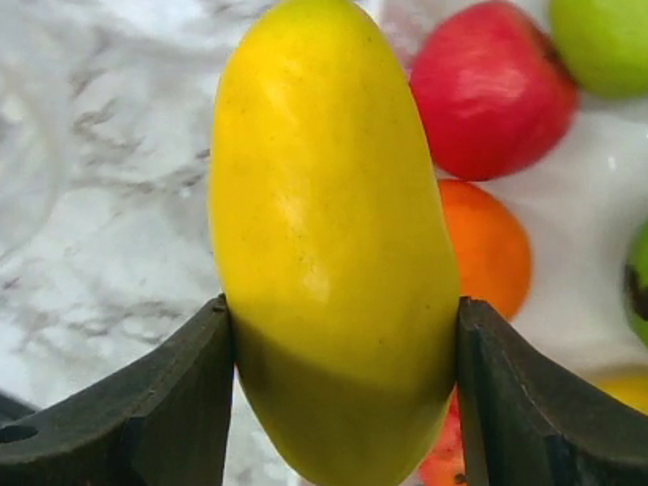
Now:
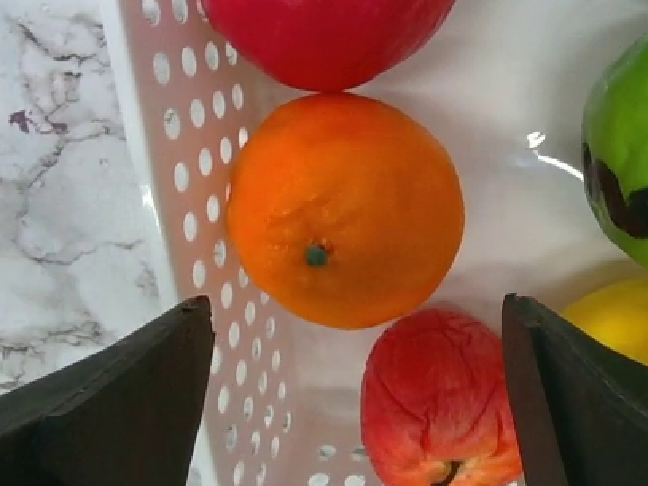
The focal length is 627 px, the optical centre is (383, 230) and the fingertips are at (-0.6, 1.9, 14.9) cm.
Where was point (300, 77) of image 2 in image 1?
[451, 163]
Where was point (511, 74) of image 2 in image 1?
[589, 207]
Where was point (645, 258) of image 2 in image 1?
out of view
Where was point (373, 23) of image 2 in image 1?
[504, 141]
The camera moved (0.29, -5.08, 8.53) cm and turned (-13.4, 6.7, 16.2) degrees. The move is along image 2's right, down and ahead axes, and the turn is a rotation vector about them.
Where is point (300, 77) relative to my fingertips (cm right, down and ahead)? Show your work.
In image 1: (451, 163)
Lens distortion: small
Without the rotation = (451, 163) rotated by (13.4, -6.7, -16.2) degrees = (336, 3)
Disparity in y = 3 − 77 = -74 px
Pixels from centre = 3 − 230 = -227 px
Depth = (focal length × move down − pixels from centre × move ahead) ÷ disparity = (627 × (-5.08) − (-227) × 8.53) ÷ (-74) = (-3185.16 − (-1936.31)) ÷ (-74) = -1248.85 ÷ (-74) = 16.9 cm
Right of the camera = (x − centre x) × depth ÷ focal length = (300 − 383) × 16.9 ÷ 627 = -2.2 cm
Down from the camera = (y − centre y) × depth ÷ focal length = (77 − 230) × 16.9 ÷ 627 = -4.1 cm
Offset = (right, down, depth) − fingertips = (-2.2, -4.1, 16.9) − (-0.6, 1.9, 14.9) = (-1.6, -6.0, 2.0) cm
Would closing now pinch that exact spot? no
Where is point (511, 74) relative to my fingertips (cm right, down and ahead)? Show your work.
In image 1: (589, 207)
Lens distortion: small
Without the rotation = (589, 207) rotated by (13.4, -6.7, -16.2) degrees = (483, 13)
Disparity in y = 13 − 74 = -61 px
Pixels from centre = 13 − 230 = -217 px
Depth = (focal length × move down − pixels from centre × move ahead) ÷ disparity = (627 × (-5.08) − (-217) × 8.53) ÷ (-61) = (-3185.16 − (-1851.01)) ÷ (-61) = -1334.15 ÷ (-61) = 21.9 cm
Right of the camera = (x − centre x) × depth ÷ focal length = (511 − 383) × 21.9 ÷ 627 = 4.5 cm
Down from the camera = (y − centre y) × depth ÷ focal length = (74 − 230) × 21.9 ÷ 627 = -5.4 cm
Offset = (right, down, depth) − fingertips = (4.5, -5.4, 21.9) − (-0.6, 1.9, 14.9) = (5.1, -7.3, 7.0) cm
Would closing now pinch that exact spot? no
